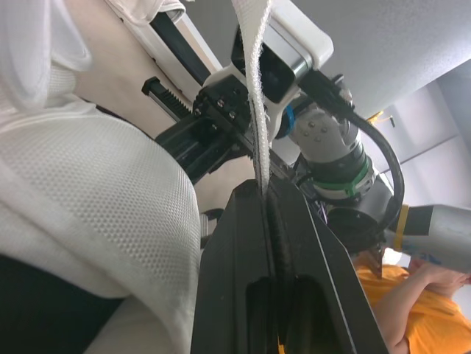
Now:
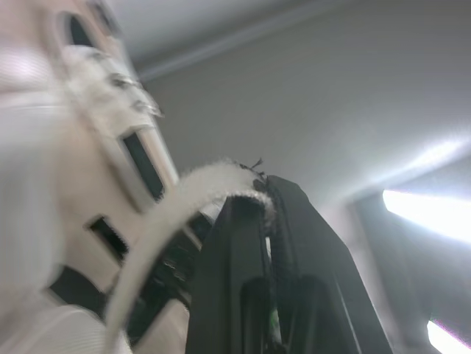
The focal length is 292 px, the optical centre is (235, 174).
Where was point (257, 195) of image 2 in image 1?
moved
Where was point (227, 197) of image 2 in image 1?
moved
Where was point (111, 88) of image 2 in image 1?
out of view
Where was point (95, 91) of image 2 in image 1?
out of view
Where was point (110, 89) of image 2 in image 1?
out of view
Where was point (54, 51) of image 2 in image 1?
out of view
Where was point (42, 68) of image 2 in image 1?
out of view
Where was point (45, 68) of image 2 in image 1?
out of view
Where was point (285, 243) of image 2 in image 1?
on the gripper
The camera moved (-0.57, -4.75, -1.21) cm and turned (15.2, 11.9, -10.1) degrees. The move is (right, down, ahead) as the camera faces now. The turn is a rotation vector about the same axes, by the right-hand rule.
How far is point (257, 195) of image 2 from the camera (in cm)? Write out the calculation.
In image 1: it moved, so can't triangulate
Depth by eye ~ 7.7 cm
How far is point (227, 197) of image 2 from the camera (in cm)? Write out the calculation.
In image 1: it moved, so can't triangulate
Depth by eye ~ 7.7 cm
